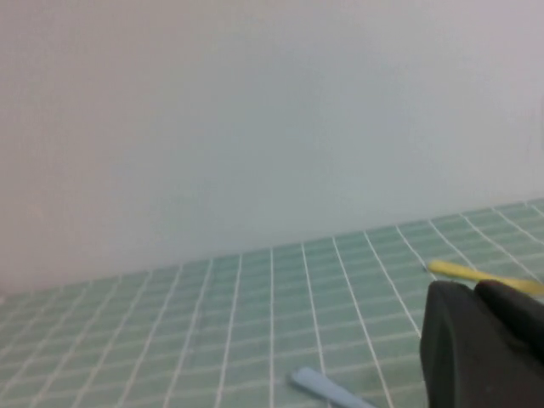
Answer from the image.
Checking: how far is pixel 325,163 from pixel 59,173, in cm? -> About 35.7 centimeters.
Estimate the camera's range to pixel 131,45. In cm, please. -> About 63.0 centimeters.
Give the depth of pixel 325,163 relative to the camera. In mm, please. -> About 687 millimeters.
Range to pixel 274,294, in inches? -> About 24.0 inches.
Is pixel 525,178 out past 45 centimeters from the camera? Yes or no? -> Yes.
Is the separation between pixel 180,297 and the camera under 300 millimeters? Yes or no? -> No.
